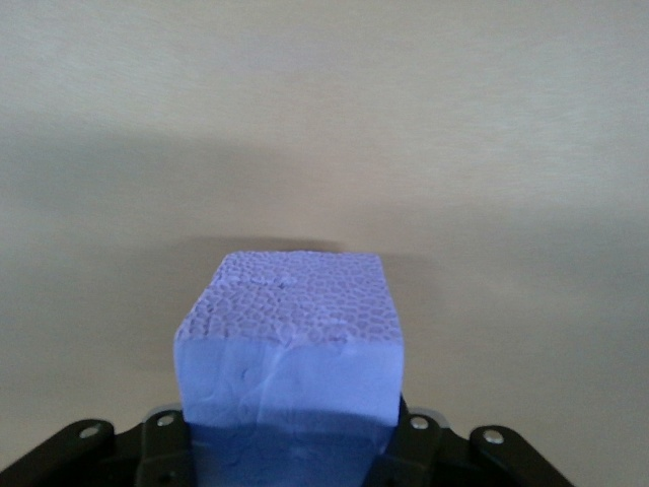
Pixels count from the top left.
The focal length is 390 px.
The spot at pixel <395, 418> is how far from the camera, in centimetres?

10.7

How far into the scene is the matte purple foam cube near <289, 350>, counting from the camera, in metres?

0.099

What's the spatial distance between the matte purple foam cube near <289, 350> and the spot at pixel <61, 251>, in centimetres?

14.6

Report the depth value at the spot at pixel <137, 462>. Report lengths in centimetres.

10.3

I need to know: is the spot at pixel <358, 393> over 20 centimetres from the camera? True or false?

False

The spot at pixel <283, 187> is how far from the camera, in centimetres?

17.5

